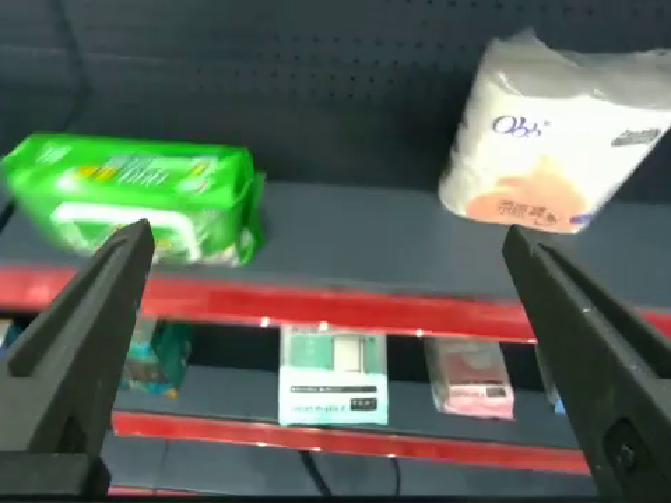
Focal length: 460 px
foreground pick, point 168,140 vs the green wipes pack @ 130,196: The green wipes pack @ 130,196
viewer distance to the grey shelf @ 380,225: 478 mm
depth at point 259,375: 801 mm
